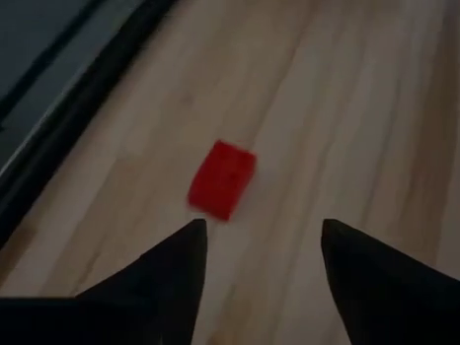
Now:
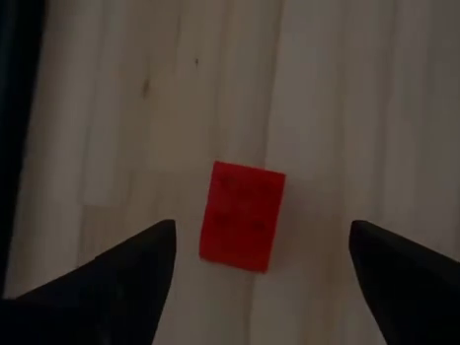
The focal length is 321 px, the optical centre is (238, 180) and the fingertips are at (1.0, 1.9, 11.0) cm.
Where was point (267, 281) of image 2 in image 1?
[228, 227]
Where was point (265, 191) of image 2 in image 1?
[243, 164]
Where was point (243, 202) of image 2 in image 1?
[227, 168]
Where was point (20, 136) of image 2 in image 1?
[98, 105]
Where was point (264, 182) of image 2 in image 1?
[244, 158]
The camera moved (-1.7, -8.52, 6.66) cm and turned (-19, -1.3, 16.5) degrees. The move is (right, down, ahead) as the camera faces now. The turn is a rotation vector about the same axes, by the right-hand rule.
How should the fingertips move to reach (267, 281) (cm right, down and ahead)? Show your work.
Same point in image 1: (228, 227)
Lens distortion: small
Without the rotation = (228, 227) rotated by (19, 1.3, -16.5) degrees = (234, 121)
Shift in y = 121 - 281 = -160 px
Pixels from centre = 121 - 180 = -59 px
Depth = (focal length * move down - pixels from centre * move ahead) / shift = (321 * (-8.52) - (-59) * 6.66) / (-160) = (-2734.92 - (-392.94)) / (-160) = -2341.98 / (-160) = 14.6 cm
Right of the camera = (x - centre x) * depth / focal length = (267 - 238) * 14.6 / 321 = 1.3 cm
Down from the camera = (y - centre y) * depth / focal length = (281 - 180) * 14.6 / 321 = 4.6 cm
From the fingertips = (right, down, depth) - fingertips = (1.3, 4.6, 14.6) - (1.0, 1.9, 11.0) = (0.3, 2.7, 3.6) cm
Would closing now pinch that exact spot? no
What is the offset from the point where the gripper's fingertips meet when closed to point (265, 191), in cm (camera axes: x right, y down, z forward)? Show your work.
Same point in image 1: (243, 164)
Lens distortion: small
Without the rotation = (243, 164) rotated by (19, 1.3, -16.5) degrees = (230, 51)
Shift in y = 51 - 191 = -140 px
Pixels from centre = 51 - 180 = -129 px
Depth = (focal length * move down - pixels from centre * move ahead) / shift = (321 * (-8.52) - (-129) * 6.66) / (-140) = (-2734.92 - (-859.14)) / (-140) = -1875.78 / (-140) = 13.4 cm
Right of the camera = (x - centre x) * depth / focal length = (265 - 238) * 13.4 / 321 = 1.1 cm
Down from the camera = (y - centre y) * depth / focal length = (191 - 180) * 13.4 / 321 = 0.5 cm
From the fingertips = (right, down, depth) - fingertips = (1.1, 0.5, 13.4) - (1.0, 1.9, 11.0) = (0.1, -1.4, 2.4) cm
Would closing now pinch that exact spot? no
